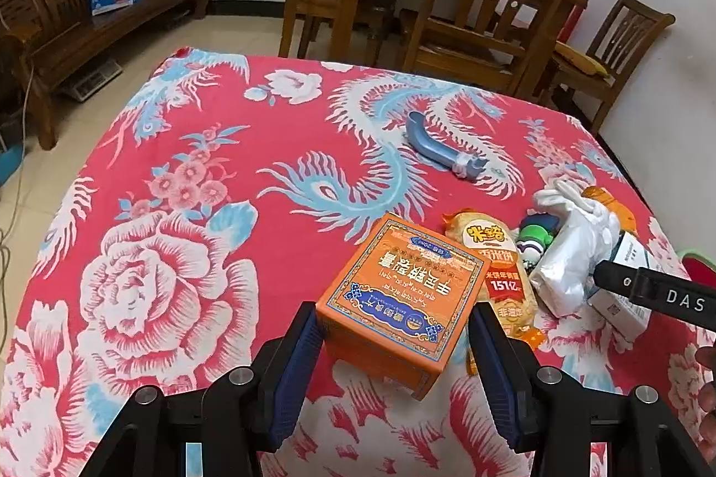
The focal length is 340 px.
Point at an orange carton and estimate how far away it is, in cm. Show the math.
Location: (395, 313)
Opposite edges: (341, 271), (460, 332)
Size in pixels = √((460 − 341)² + (332 − 271)²) = 134 px
True size ≈ 4.4 cm
Distance = focal length × true size ÷ size in pixels = 340 × 4.4 ÷ 134 = 11.2 cm
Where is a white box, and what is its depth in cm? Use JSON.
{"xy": [628, 318], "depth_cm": 18.7}
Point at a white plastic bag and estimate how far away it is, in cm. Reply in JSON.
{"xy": [586, 239], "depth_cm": 19.4}
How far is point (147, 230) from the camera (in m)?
0.162
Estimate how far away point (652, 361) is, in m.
0.188
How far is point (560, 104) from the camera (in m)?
1.889
